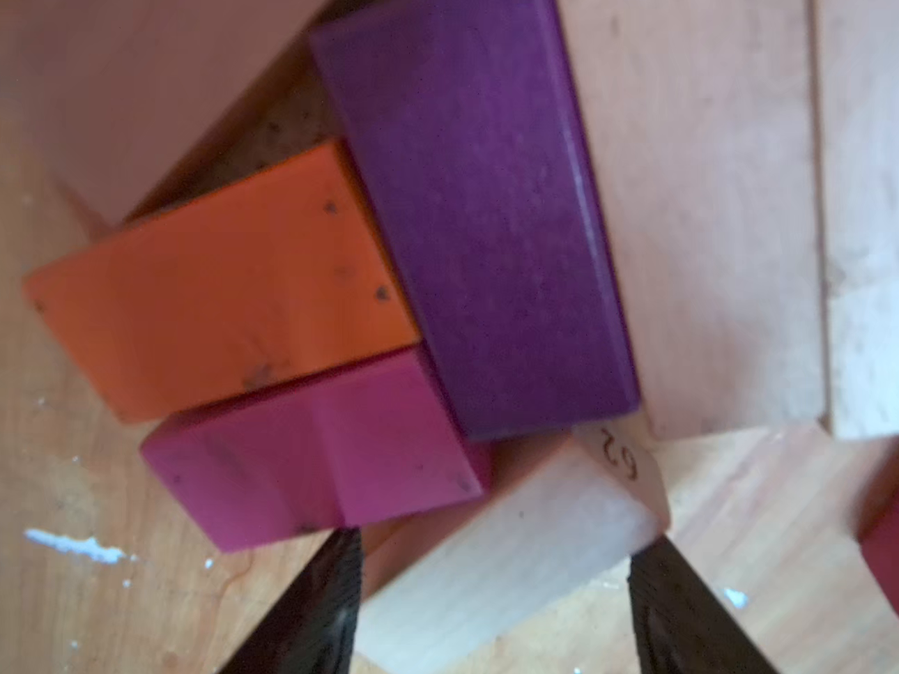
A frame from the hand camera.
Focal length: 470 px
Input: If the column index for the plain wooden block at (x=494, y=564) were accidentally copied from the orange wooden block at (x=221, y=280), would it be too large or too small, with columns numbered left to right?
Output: too small
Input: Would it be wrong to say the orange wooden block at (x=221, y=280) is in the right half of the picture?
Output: yes
